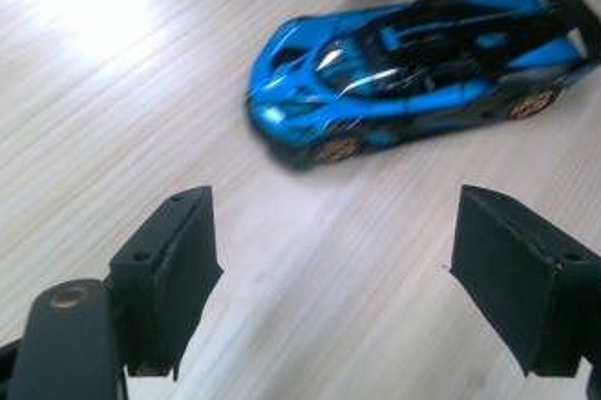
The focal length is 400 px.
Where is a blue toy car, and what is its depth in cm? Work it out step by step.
Location: (375, 77)
Opposite edges: (249, 106), (599, 22)
Size in pixels = √((599 − 249)² + (106 − 22)²) = 360 px
Actual size ≈ 15.1 cm
Distance = focal length × actual size / size in pixels = 400 × 15.1 / 360 = 16.8 cm
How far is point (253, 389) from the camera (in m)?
0.139
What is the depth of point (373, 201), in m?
0.169
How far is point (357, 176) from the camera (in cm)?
17.4
